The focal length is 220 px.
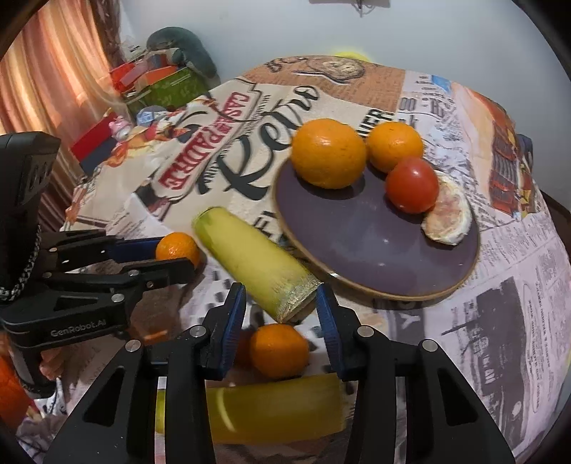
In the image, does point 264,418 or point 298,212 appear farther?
point 298,212

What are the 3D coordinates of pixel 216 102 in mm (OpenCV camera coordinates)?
(-111, -239, 329)

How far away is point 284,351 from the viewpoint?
0.10 m

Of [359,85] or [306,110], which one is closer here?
[306,110]

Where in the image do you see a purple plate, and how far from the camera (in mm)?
(360, 235), 163 mm

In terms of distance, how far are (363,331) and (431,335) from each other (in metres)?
0.09

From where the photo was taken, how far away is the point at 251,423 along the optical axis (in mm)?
79

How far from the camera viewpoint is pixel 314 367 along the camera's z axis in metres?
0.12

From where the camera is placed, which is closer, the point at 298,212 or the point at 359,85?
the point at 298,212

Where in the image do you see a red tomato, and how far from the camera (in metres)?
(413, 185), 0.146 metres

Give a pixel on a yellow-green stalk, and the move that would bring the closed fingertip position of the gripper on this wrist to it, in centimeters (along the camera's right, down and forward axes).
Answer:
(257, 264), offset (-1.4, -1.9, 0.6)

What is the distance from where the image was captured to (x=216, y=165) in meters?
0.24

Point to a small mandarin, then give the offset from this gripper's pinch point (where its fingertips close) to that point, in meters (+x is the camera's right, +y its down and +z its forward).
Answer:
[177, 248], offset (-0.077, -0.028, 0.023)

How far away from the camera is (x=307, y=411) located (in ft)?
0.26

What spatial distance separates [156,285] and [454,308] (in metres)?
0.21

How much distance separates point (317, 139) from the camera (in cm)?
16.2

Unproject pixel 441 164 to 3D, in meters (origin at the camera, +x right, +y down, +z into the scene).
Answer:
(0.195, -0.087, 0.203)

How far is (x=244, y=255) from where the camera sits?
0.14 m

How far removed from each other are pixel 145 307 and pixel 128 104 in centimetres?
164.1

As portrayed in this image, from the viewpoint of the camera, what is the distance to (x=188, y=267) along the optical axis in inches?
5.82

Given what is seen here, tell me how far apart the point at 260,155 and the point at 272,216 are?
97mm
